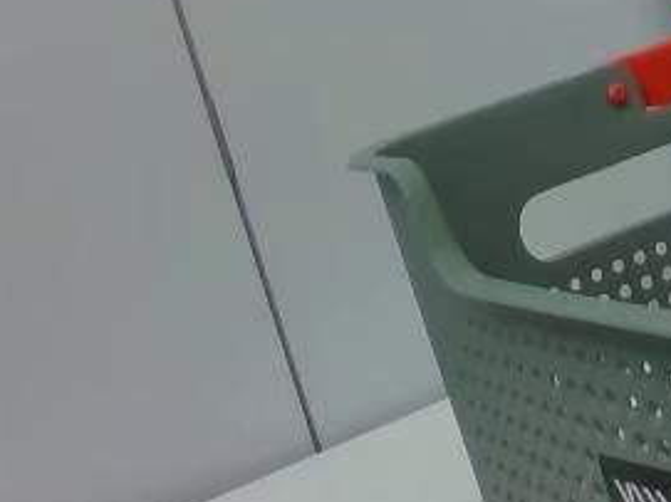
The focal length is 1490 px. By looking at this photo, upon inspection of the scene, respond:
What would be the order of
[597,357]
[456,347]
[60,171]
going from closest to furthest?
1. [597,357]
2. [456,347]
3. [60,171]

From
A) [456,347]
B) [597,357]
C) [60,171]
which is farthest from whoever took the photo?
[60,171]

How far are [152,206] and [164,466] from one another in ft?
0.488

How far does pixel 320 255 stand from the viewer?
0.877m

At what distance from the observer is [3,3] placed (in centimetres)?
80.9

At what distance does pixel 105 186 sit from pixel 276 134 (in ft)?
0.328

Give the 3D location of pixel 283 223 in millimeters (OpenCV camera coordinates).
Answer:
(-30, -16, 869)

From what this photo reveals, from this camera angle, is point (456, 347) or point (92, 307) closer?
point (456, 347)

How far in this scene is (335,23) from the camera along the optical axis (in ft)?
2.824

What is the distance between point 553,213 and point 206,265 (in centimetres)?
21.8

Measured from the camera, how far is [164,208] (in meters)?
0.848

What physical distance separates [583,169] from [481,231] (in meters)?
0.050

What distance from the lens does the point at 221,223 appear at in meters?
0.858

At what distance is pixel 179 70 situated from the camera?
33.06 inches

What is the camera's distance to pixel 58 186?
830 millimetres

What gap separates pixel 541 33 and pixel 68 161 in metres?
0.289

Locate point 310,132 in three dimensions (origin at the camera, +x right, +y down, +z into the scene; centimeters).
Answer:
(-1.4, -6.9, 86.6)

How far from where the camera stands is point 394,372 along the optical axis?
0.899m

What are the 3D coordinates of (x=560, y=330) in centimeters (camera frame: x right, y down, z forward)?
(6.0, 2.1, 40.0)

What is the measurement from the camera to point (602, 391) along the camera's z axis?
391 millimetres

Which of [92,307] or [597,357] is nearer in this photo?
[597,357]

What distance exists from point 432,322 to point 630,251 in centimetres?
11.8

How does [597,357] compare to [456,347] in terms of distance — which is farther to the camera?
[456,347]
